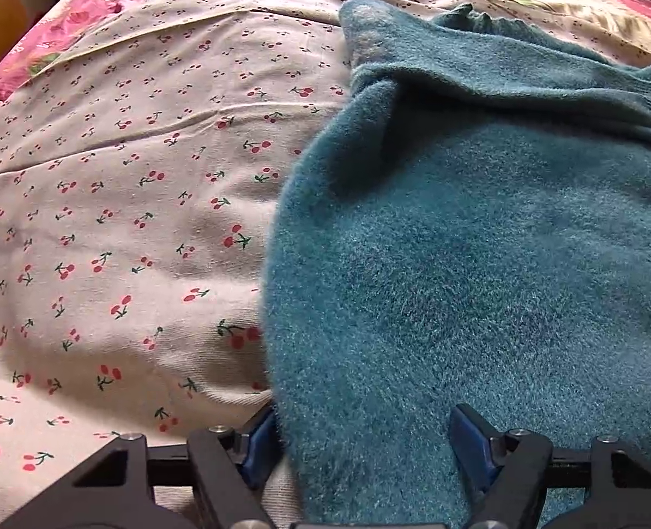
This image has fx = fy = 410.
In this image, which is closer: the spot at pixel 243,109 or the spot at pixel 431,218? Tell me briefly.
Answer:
The spot at pixel 431,218 is nearer.
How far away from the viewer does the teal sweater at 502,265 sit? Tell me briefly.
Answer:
I'd say 7.9 inches.
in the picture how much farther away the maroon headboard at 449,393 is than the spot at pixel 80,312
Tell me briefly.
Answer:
I can't see the maroon headboard here.
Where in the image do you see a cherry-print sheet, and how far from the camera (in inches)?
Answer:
93,210, 10.0 inches
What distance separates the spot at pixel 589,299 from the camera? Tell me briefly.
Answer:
About 7.3 inches.
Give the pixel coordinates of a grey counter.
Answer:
The camera can't see the grey counter from here.
